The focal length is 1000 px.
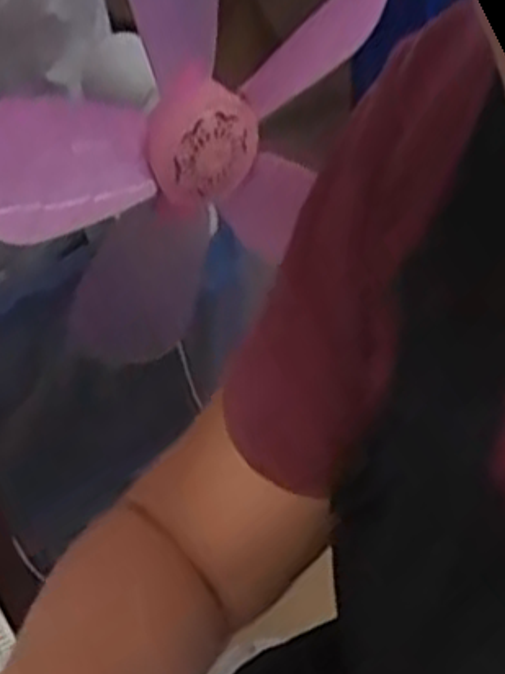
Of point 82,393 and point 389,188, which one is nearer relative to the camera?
point 389,188

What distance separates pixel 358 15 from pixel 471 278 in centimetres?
40.7

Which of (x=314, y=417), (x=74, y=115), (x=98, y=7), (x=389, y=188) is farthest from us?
(x=98, y=7)

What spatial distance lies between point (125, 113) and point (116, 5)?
0.258 metres

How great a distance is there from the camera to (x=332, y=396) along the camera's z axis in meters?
0.322

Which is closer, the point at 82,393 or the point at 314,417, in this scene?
the point at 314,417

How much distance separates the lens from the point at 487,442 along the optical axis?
0.254 metres

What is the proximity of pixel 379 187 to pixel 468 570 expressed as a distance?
0.107 meters

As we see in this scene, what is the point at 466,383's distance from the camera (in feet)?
0.851

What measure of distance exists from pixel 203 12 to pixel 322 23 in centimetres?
7.3

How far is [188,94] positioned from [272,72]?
0.165ft

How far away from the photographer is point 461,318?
26.2 cm

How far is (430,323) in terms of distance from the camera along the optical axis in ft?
0.879

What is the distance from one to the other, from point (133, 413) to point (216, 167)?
35.0 centimetres

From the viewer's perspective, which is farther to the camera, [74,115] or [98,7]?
[98,7]

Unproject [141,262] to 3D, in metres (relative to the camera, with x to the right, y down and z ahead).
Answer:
(-0.071, -0.047, 0.648)

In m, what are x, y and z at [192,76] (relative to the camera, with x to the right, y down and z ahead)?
(-0.035, -0.146, 0.595)

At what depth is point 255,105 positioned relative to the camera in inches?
24.31

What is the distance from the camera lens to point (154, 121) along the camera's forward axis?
596mm

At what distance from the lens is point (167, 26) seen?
56.6 centimetres

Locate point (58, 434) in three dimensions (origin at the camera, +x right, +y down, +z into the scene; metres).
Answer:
(-0.169, 0.084, 0.861)

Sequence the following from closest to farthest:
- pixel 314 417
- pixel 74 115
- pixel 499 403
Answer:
1. pixel 499 403
2. pixel 314 417
3. pixel 74 115

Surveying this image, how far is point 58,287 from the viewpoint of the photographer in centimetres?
83.8
